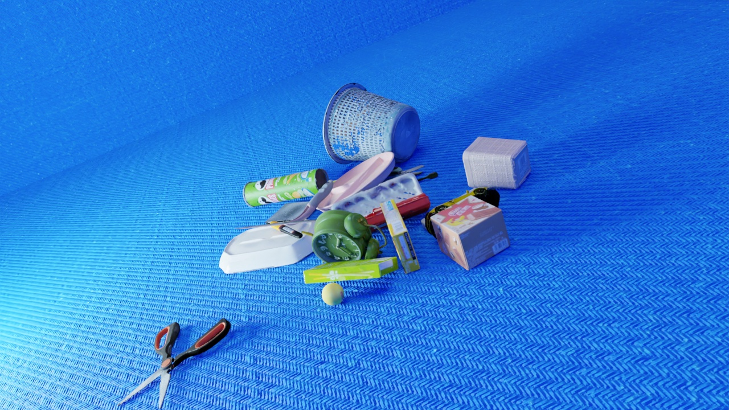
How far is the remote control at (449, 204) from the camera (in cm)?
105.7
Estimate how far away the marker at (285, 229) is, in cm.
116.9
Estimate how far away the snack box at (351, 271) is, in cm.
96.3
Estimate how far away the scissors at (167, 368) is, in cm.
94.5
